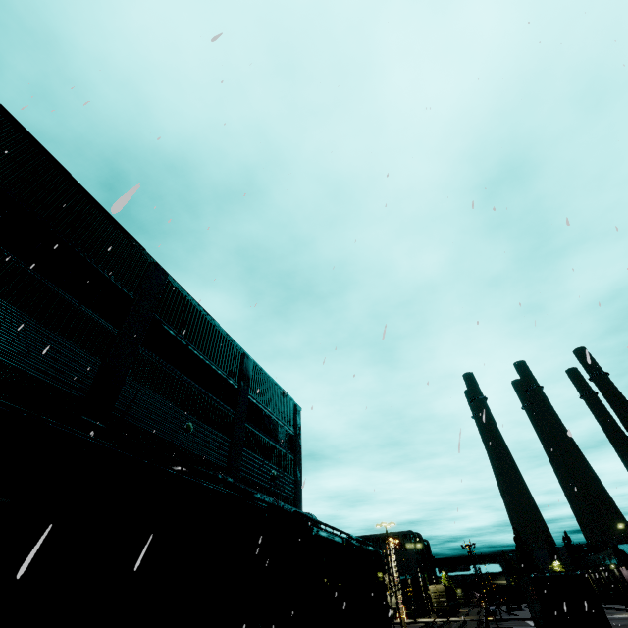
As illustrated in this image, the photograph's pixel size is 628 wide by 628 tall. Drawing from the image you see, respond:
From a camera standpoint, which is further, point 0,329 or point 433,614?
point 433,614

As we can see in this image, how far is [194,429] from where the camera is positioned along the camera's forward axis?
14.3 m

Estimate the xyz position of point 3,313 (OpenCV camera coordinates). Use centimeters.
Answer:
(-855, -1, 865)

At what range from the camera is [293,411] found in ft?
83.1

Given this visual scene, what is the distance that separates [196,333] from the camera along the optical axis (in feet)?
53.8

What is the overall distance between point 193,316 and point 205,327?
1008mm

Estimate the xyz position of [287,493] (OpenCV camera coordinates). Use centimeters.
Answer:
(-177, 1172, 2055)

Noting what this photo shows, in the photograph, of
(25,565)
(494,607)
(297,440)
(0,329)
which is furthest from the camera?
(494,607)

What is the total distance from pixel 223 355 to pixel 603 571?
92.1 m

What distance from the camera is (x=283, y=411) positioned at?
23453 millimetres

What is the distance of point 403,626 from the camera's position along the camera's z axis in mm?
35688

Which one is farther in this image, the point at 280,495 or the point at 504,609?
the point at 504,609

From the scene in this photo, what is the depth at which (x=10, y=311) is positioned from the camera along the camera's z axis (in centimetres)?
881

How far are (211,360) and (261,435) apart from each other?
6144mm

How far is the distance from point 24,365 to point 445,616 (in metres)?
75.7

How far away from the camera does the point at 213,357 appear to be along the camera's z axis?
1717 centimetres

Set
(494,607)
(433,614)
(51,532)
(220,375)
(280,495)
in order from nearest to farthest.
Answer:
(51,532), (220,375), (280,495), (494,607), (433,614)

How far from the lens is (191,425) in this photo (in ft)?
45.3

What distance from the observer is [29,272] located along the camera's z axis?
9594mm

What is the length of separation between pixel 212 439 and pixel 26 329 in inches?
355

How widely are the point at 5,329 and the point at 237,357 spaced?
38.8 ft

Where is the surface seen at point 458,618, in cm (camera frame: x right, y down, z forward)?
(2270, 4779, 4925)
